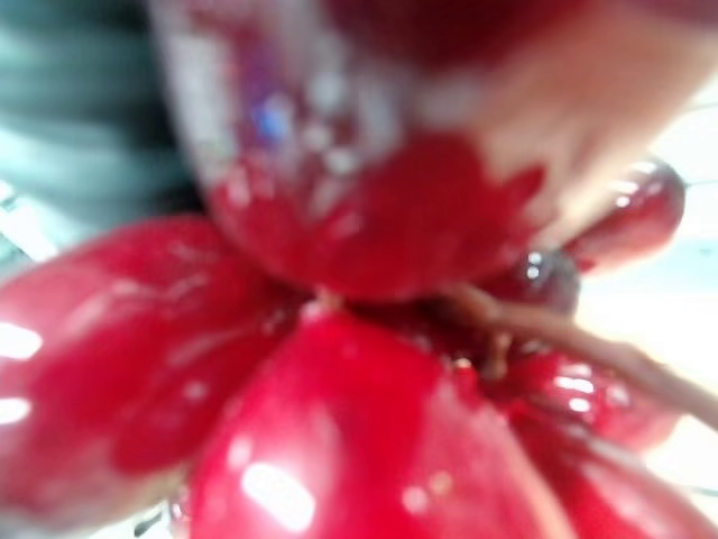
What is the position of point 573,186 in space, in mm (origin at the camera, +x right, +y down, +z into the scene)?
(35, -15, 53)

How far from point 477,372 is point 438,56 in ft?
0.173

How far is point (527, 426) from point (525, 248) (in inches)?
1.24

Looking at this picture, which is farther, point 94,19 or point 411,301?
point 411,301

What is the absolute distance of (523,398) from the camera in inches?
2.66

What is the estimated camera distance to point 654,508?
54 mm

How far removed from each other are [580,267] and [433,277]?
10.3cm

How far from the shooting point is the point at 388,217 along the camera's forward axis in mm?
48

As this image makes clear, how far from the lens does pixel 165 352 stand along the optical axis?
5.2cm

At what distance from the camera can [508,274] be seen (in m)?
0.076

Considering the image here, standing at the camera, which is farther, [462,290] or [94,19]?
[462,290]

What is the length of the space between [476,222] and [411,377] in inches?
0.93

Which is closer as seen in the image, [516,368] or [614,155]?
[614,155]

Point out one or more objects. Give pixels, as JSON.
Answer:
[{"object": "grapes", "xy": [336, 336]}]

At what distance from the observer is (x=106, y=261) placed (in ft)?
0.173

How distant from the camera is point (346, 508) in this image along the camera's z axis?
0.040 metres

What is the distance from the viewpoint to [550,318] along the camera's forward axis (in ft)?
0.205

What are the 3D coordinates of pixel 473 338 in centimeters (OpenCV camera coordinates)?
(2.5, 1.0, 6.7)
